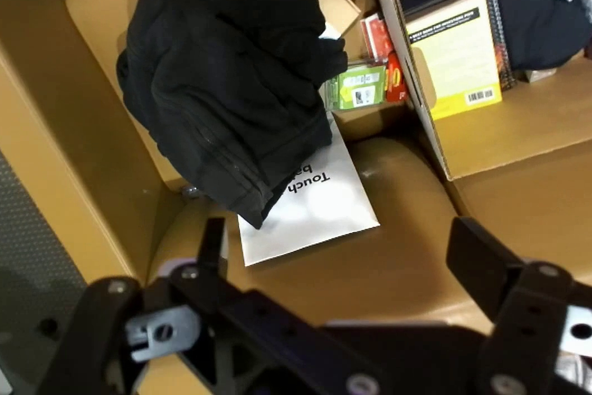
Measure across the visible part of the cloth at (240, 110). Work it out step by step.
Actual size ≈ 34.8 cm
Edge pixels: (128, 110), (326, 110)
Size in the image = 326 − 128 = 198 px
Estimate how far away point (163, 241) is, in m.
0.852
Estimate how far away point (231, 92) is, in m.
0.638
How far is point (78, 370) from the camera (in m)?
0.080
